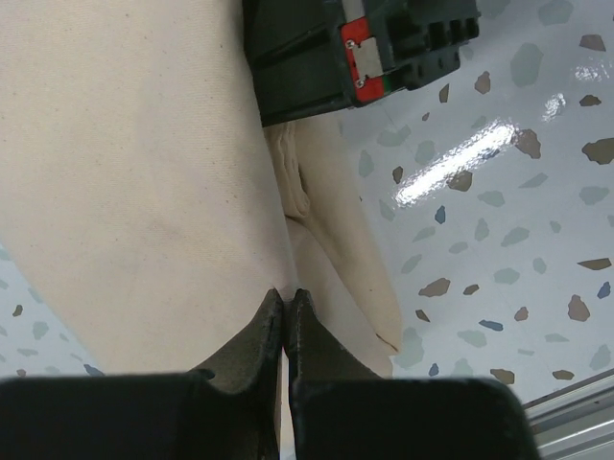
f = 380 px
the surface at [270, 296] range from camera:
134 millimetres
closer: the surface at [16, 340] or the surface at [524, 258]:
the surface at [524, 258]
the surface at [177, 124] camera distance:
143 millimetres
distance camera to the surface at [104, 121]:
161 millimetres
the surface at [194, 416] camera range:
33 millimetres
